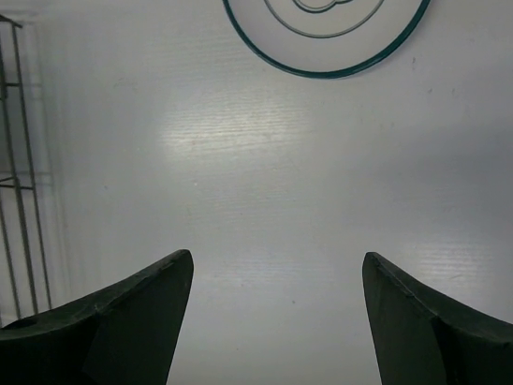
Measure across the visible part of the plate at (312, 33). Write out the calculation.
Physical size ≈ 15.0 cm
Opposite edges: (239, 34), (410, 34)
Size in pixels = 410 − 239 = 171 px
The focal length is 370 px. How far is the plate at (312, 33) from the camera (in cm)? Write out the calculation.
Depth = focal length × physical size ÷ size in pixels = 370 × 15.0 ÷ 171 = 32.5 cm
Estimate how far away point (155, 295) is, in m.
0.112
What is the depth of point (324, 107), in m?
0.347
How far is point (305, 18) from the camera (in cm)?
32.2
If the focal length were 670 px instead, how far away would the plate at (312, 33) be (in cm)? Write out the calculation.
Depth = focal length × physical size ÷ size in pixels = 670 × 15.0 ÷ 171 = 58.8 cm
